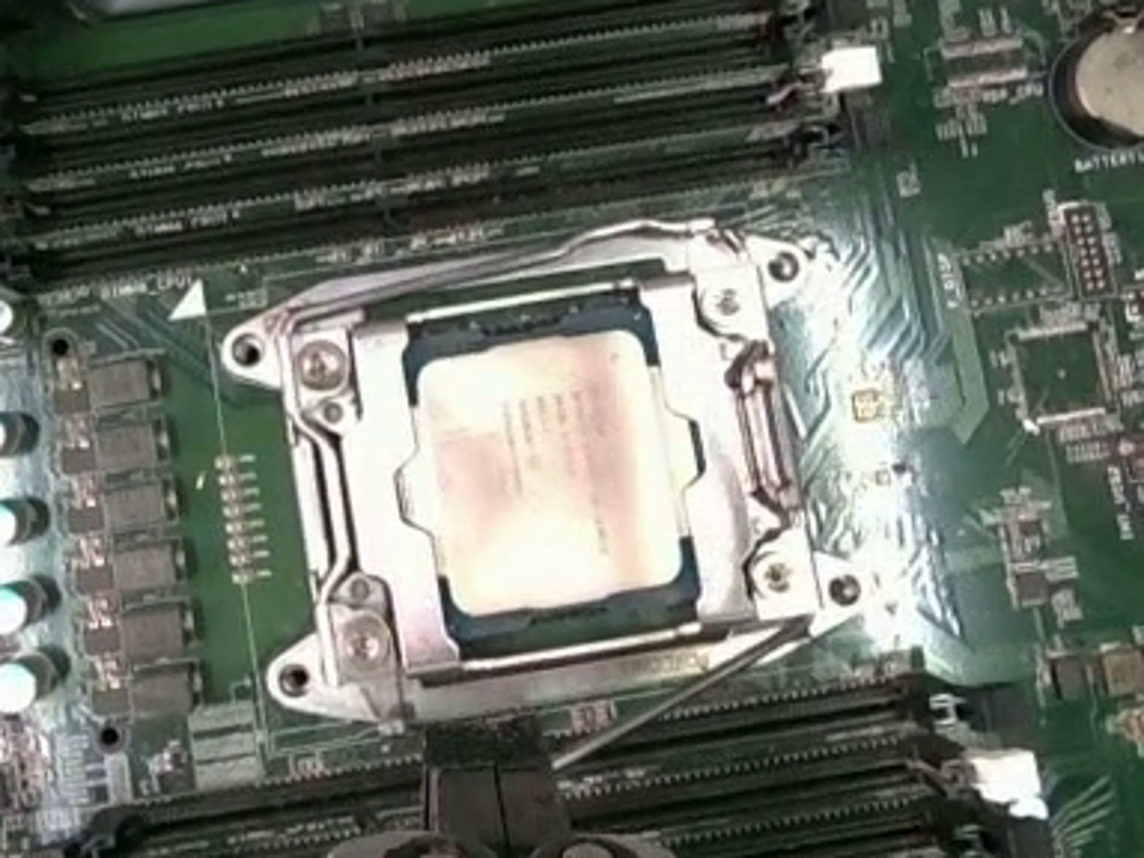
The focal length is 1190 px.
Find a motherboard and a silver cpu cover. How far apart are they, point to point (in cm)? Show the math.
Motherboard: pixel (162, 412), depth: about 20.3 cm
Silver cpu cover: pixel (537, 433), depth: about 19.5 cm
Gap across the image: about 6.4 cm
Depth gap = 20.3 - 19.5 = 0.8 cm
Distance = sqrt(gap across the image^2 + depth gap^2) = sqrt(6.4^2 + 0.8^2) = 6.4 cm
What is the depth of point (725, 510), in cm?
19.6
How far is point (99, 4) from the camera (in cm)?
21.0
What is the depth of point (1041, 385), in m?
0.205
